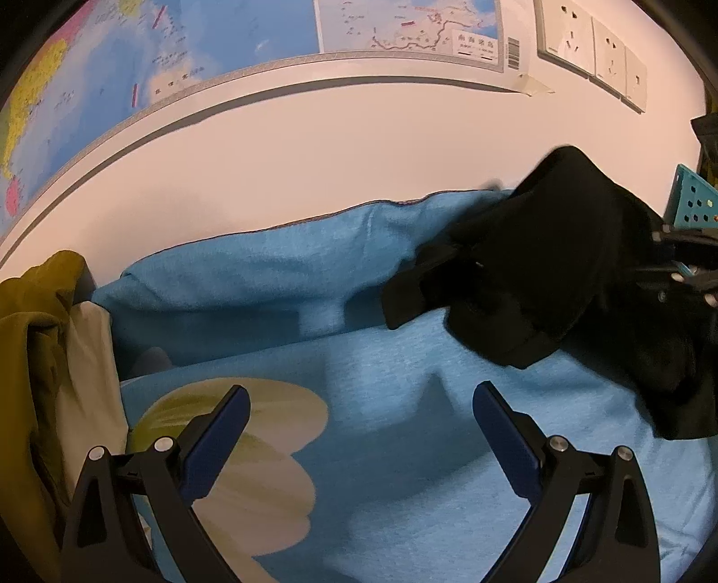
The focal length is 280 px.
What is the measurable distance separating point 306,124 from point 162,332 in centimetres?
19.3

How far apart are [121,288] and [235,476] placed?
176 millimetres

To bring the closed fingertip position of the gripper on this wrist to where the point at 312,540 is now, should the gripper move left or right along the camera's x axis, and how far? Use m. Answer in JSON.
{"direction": "left", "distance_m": 0.021}

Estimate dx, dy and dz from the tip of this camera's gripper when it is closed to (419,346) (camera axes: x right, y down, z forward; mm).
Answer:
(35, -13, 26)

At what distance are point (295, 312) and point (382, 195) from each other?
0.109m

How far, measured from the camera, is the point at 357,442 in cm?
12.9

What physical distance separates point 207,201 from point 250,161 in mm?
43

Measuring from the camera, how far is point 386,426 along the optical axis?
13.3 cm

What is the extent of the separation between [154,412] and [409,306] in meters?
0.183

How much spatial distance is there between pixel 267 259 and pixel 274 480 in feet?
0.458

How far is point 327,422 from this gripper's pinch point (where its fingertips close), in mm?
31

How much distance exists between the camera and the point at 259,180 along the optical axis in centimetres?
16.8

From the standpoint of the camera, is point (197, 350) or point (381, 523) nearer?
point (381, 523)

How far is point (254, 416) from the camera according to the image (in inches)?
5.51

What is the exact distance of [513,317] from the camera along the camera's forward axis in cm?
13.7

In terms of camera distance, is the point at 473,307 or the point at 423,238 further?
the point at 423,238

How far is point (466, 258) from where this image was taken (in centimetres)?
15.9

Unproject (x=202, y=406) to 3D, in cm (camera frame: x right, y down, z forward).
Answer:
(-9.5, 6.0, 14.2)

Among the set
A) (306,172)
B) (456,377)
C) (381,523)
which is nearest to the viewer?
(381,523)

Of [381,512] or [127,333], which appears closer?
[381,512]

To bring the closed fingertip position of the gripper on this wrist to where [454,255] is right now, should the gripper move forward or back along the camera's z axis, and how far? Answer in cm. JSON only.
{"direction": "forward", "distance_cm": 3.1}

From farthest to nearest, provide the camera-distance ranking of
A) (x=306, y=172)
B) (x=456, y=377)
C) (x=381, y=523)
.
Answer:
(x=306, y=172) → (x=456, y=377) → (x=381, y=523)

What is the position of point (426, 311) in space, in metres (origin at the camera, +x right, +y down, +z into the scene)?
(0.042, 0.002, 0.167)

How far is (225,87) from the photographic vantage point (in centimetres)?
11.4

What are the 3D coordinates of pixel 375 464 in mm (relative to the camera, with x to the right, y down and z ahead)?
(8, 76, 120)

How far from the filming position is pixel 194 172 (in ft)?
0.488

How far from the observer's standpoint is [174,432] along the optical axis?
0.432 feet
